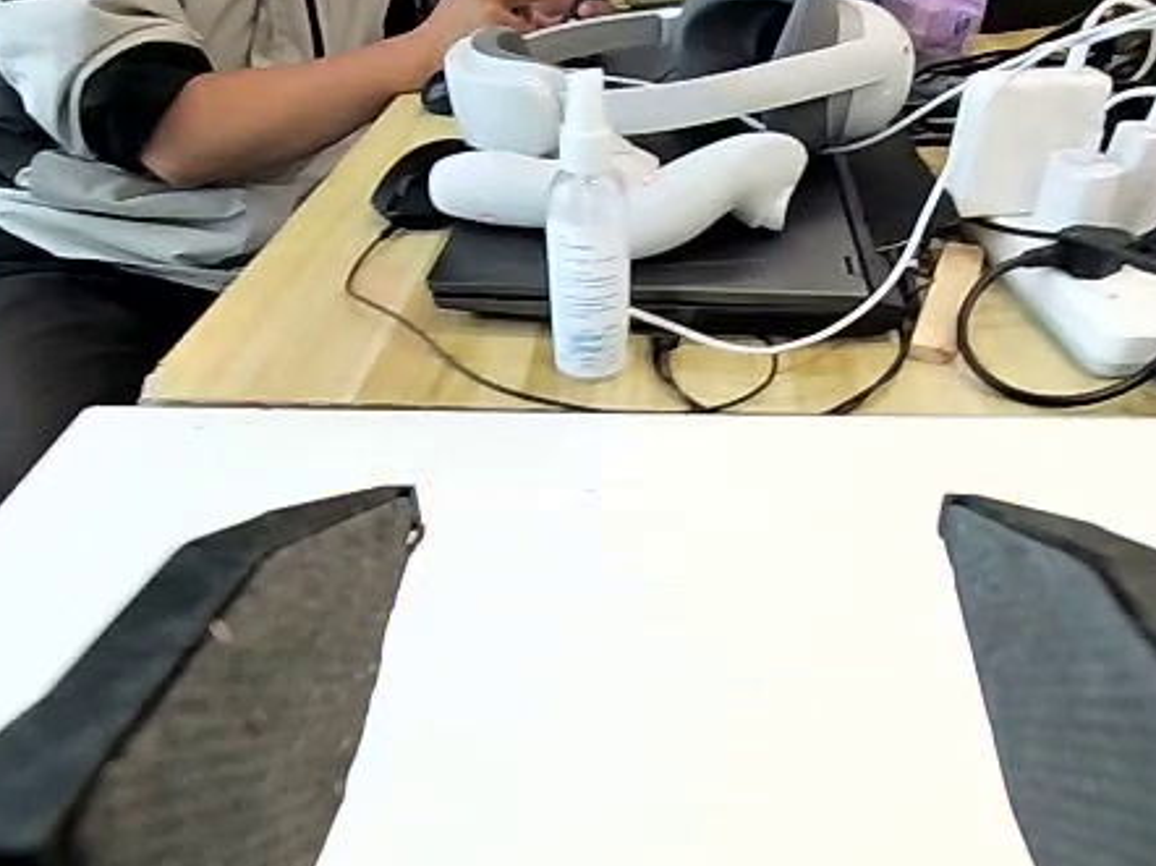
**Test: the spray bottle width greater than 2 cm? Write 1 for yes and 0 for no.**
1

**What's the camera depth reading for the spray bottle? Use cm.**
36.1

